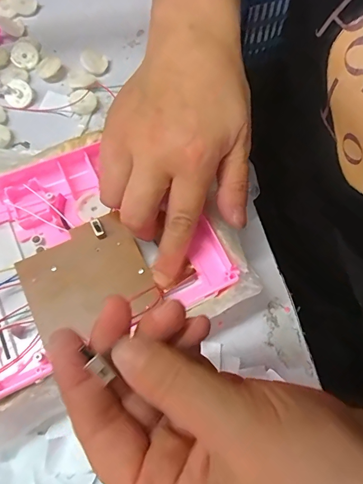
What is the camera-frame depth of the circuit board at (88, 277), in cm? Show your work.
Edges: (30, 309), (142, 255)
Actual size parallel to the image plane ≈ 7.8 cm
Apparent size = √((142 − 30)² + (309 − 255)²) = 124 px
Focal length ≈ 380 px
Distance from the camera = focal length × actual size / apparent size = 380 × 7.8 / 124 = 23.9 cm
